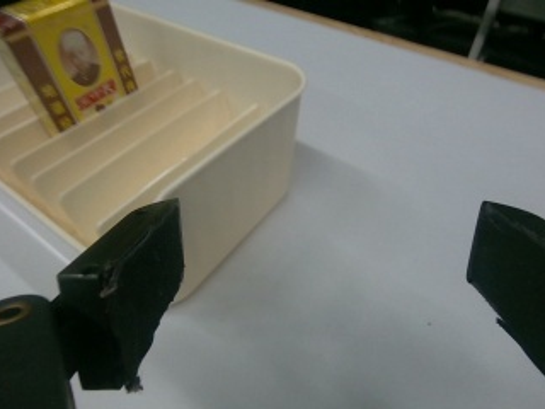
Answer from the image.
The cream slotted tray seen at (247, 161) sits 18.8 cm from the camera.
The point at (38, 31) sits 19.0 cm from the camera.
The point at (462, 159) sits 29.3 cm from the camera.
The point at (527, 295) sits 7.2 cm from the camera.
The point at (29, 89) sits 20.5 cm from the camera.
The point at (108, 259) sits 6.7 cm from the camera.
